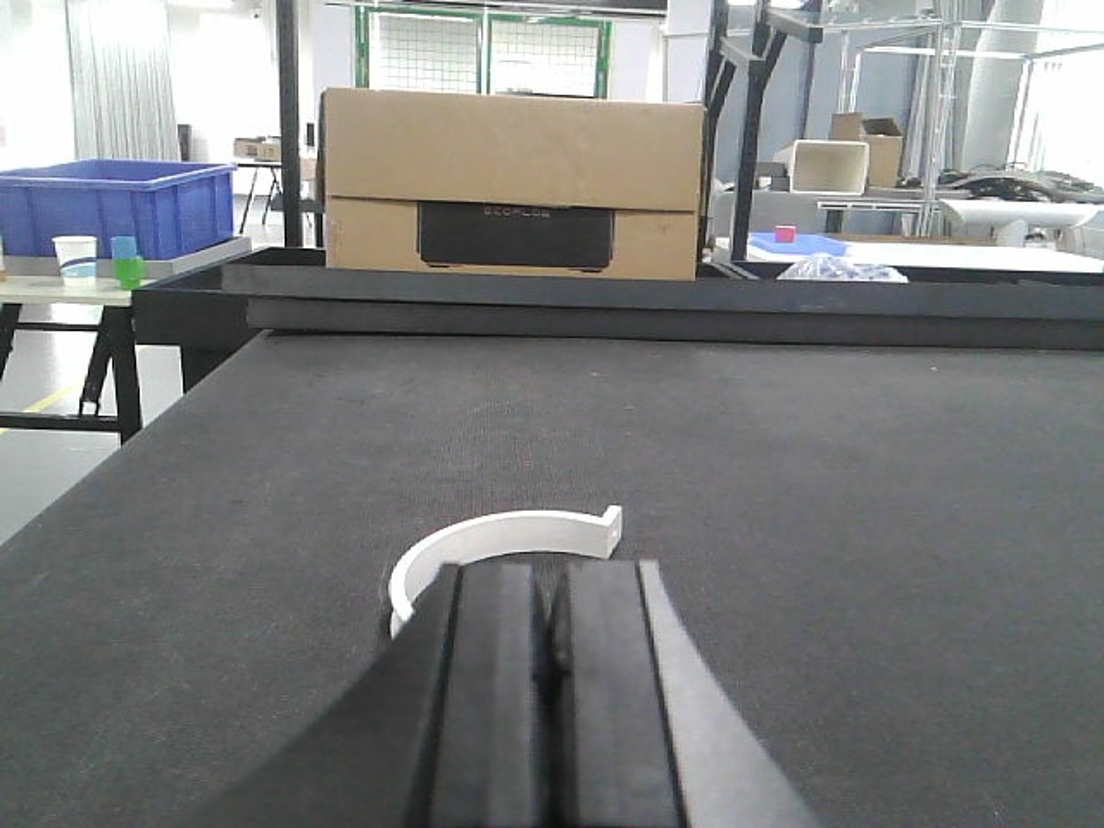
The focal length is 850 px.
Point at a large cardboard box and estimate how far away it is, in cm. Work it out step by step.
Pixel: (513, 181)
Endpoints: (320, 177), (699, 193)
Apparent size = √((699 − 320)² + (193 − 177)²) = 379 px
True size ≈ 47.4 cm
Distance = focal length × true size / apparent size = 850 × 47.4 / 379 = 106.3 cm
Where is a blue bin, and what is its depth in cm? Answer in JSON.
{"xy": [112, 207], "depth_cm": 150.6}
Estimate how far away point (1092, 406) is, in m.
0.842
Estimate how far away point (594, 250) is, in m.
1.085
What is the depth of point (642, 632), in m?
0.094
